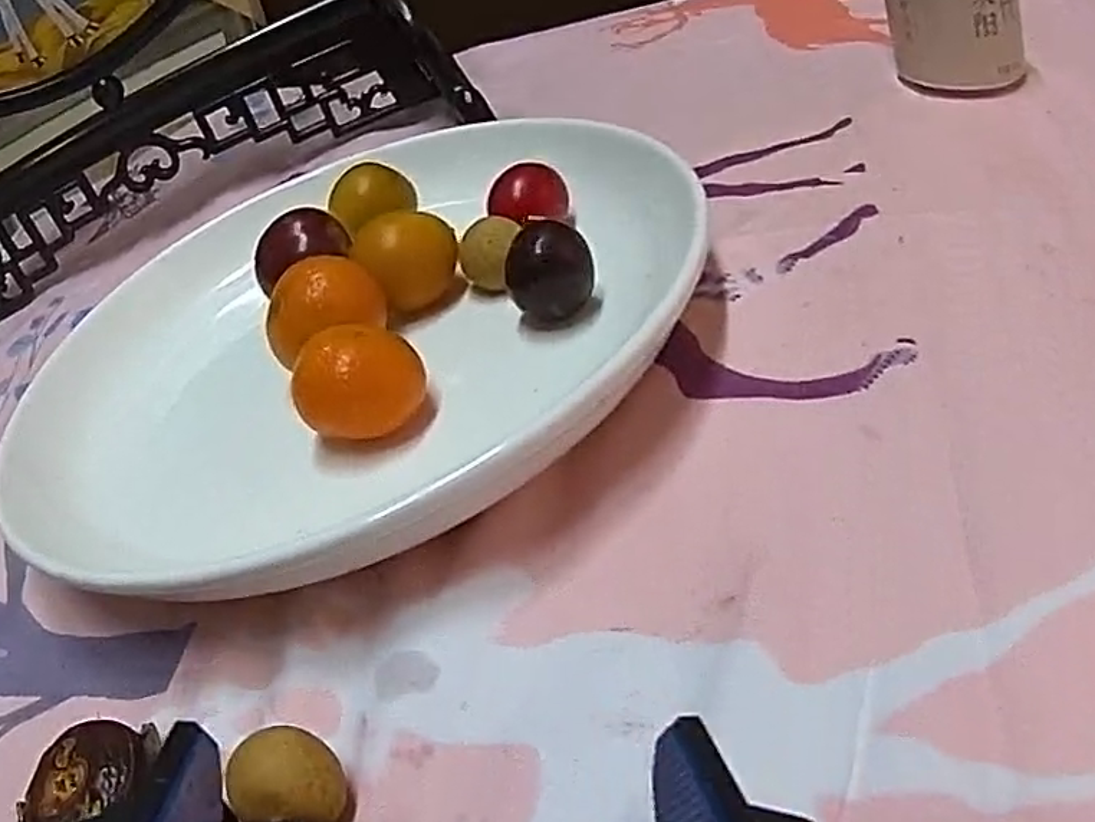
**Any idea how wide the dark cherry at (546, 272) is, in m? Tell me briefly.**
The width of the dark cherry at (546, 272) is 0.026 m.

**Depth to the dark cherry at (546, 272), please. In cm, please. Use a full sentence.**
The distance from the camera to the dark cherry at (546, 272) is 25.4 cm.

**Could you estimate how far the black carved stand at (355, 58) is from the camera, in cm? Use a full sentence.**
In this image, the depth of the black carved stand at (355, 58) is roughly 47.9 cm.

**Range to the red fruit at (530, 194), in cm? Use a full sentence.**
Relative to the camera, the red fruit at (530, 194) sits at a depth of 29.8 cm.

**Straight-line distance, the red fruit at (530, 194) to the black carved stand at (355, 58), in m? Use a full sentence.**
The direct distance between the red fruit at (530, 194) and the black carved stand at (355, 58) works out to 0.256 m.

